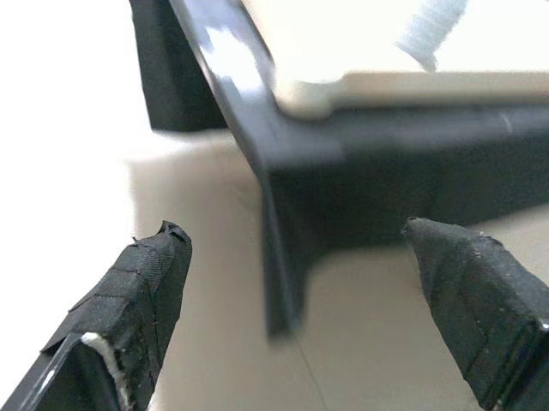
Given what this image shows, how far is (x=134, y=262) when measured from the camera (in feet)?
0.247

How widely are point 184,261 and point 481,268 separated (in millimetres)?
73

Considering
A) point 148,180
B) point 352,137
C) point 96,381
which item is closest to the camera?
point 96,381

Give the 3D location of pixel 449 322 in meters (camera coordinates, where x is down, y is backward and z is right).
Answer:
(0.028, -0.083, 0.041)

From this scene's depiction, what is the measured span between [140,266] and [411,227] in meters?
0.080

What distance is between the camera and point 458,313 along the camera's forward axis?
0.258ft

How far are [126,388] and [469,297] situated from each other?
73 millimetres

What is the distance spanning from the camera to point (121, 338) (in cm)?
6.2

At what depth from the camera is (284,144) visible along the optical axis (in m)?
0.236

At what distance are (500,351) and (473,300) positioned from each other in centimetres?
1.1

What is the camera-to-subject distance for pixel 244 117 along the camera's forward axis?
252 millimetres

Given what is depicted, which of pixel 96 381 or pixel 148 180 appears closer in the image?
pixel 96 381

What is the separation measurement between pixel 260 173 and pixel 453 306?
165mm

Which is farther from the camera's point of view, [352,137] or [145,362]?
[352,137]

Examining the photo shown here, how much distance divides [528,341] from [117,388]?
7.5cm

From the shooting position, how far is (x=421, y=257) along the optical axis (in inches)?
3.88

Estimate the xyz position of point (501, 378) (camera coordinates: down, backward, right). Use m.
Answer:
(0.033, -0.066, 0.042)

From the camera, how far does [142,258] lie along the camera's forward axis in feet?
0.250

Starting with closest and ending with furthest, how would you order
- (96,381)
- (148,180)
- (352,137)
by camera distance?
(96,381), (352,137), (148,180)

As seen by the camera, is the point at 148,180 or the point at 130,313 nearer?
the point at 130,313

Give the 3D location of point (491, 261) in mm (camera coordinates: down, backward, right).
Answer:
(12, -72, 44)

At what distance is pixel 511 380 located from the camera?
0.064 m

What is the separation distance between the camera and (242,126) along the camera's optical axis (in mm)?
247
